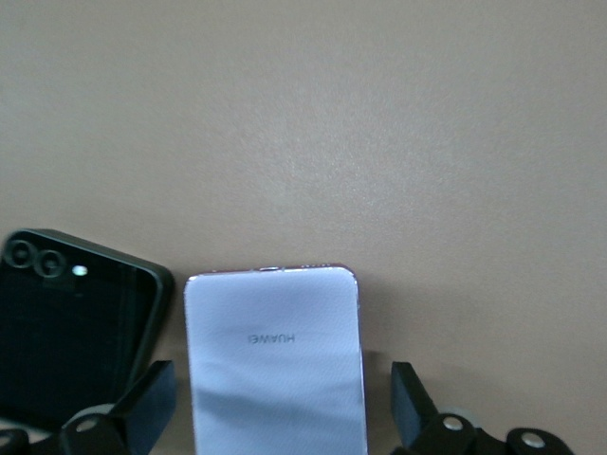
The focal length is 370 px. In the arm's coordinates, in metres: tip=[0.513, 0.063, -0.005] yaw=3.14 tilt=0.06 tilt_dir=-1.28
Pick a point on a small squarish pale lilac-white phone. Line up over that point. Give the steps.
Small squarish pale lilac-white phone: pixel (275, 360)
Where the gripper would land: (283, 370)
Offset right in the image ≈ -0.002 m
Offset up in the image ≈ 0.012 m
Image right, in the arm's axes = (cos(yaw), sin(yaw)) = (cos(3.14), sin(3.14)) = (-1.000, 0.002)
Image up, in the arm's axes = (-sin(yaw), cos(yaw)) = (-0.002, -1.000)
Move = offset right × image right + offset up × image up = -0.002 × (-1.000, 0.002) + 0.012 × (-0.002, -1.000) = (0.002, -0.012) m
Target = tip + move = (0.513, 0.063) + (0.002, -0.012) = (0.515, 0.051) m
Length of the move = √(0.002² + (-0.012)²) = 0.012 m
Lined up to begin with (within 0.02 m)? 0.012 < 0.02, so yes
